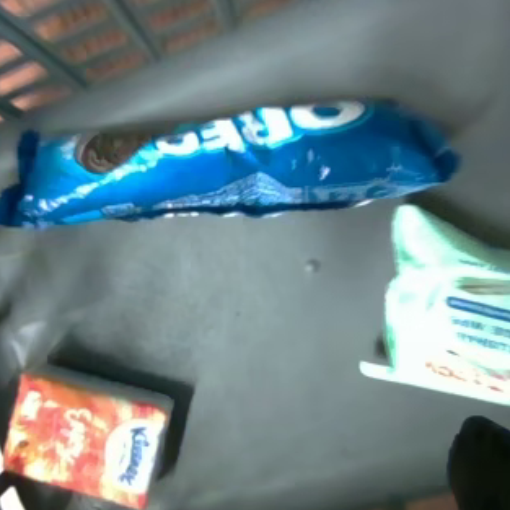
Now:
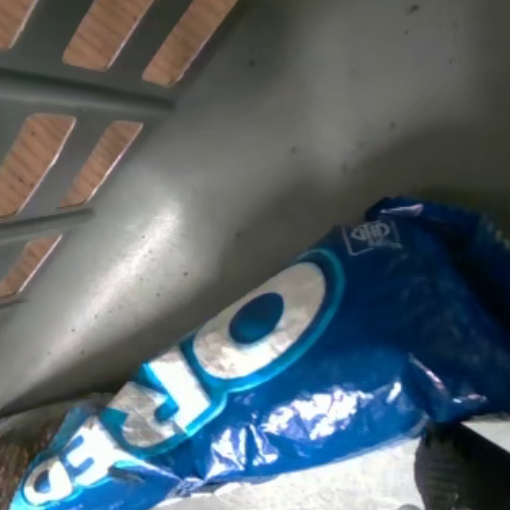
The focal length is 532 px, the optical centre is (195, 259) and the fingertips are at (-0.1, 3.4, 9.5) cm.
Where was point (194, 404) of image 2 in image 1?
[282, 133]
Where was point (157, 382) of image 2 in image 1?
[262, 119]
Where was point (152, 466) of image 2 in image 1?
[248, 153]
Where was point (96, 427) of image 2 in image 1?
[229, 121]
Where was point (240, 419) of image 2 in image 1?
[306, 146]
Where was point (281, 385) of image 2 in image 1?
[333, 137]
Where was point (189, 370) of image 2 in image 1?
[286, 118]
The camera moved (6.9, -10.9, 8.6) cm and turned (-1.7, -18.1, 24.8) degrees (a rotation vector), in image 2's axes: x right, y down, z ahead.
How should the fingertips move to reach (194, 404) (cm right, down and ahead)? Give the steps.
Same point in image 1: (282, 133)
Lens distortion: small
Corrected for the turn = (282, 133) rotated by (1.7, 18.1, -24.8) degrees = (392, 39)
Disparity in y = 39 - 404 = -365 px
Pixels from centre = 39 - 259 = -220 px
Depth = (focal length * move down - pixels from centre * move ahead) / disparity = (532 * (-10.9) - (-220) * 8.6) / (-365) = (-5798.8 - (-1892)) / (-365) = -3906.8 / (-365) = 10.7 cm
Right of the camera = (x - centre x) * depth / focal length = (194 - 195) * 10.7 / 532 = 0.0 cm
Down from the camera = (y - centre y) * depth / focal length = (404 - 259) * 10.7 / 532 = 2.9 cm
From the fingertips = (right, down, depth) - fingertips = (0.0, 2.9, 10.7) - (-0.1, 3.4, 9.5) = (0.1, -0.5, 1.2) cm
Is that point where the fingertips would close? maybe
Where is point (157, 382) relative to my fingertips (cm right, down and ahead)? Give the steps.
Same point in image 1: (262, 119)
Lens distortion: small
Corrected for the turn = (262, 119) rotated by (1.7, 18.1, -24.8) degrees = (364, 37)
Disparity in y = 37 - 382 = -345 px
Pixels from centre = 37 - 259 = -222 px
Depth = (focal length * move down - pixels from centre * move ahead) / disparity = (532 * (-10.9) - (-222) * 8.6) / (-345) = (-5798.8 - (-1909.2)) / (-345) = -3889.6 / (-345) = 11.3 cm
Right of the camera = (x - centre x) * depth / focal length = (157 - 195) * 11.3 / 532 = -0.8 cm
Down from the camera = (y - centre y) * depth / focal length = (382 - 259) * 11.3 / 532 = 2.6 cm
From the fingertips = (right, down, depth) - fingertips = (-0.8, 2.6, 11.3) - (-0.1, 3.4, 9.5) = (-0.7, -0.8, 1.8) cm
Is that point where the fingertips would close? no
